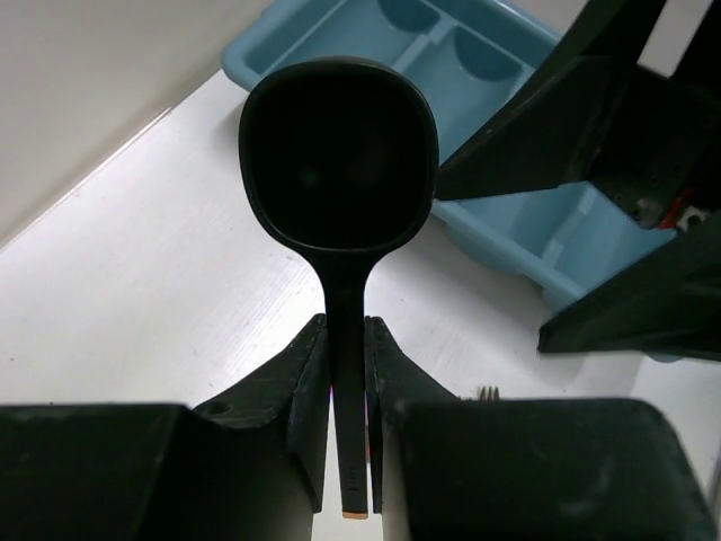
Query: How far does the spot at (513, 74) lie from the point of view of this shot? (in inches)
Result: 21.4 inches
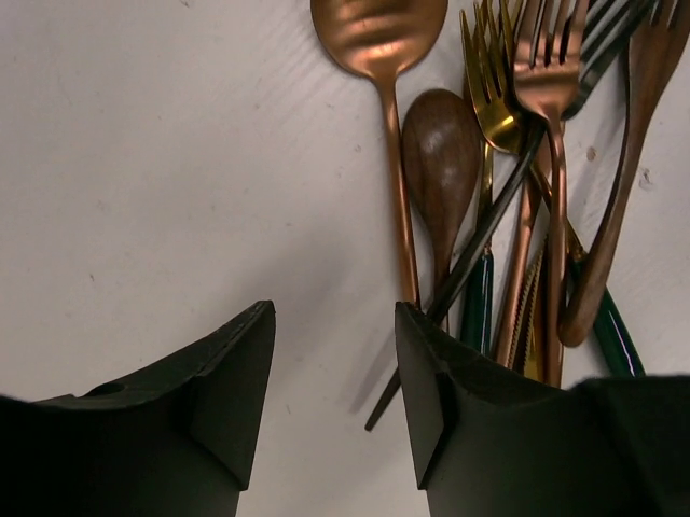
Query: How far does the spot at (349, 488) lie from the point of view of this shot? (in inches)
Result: 8.8 inches
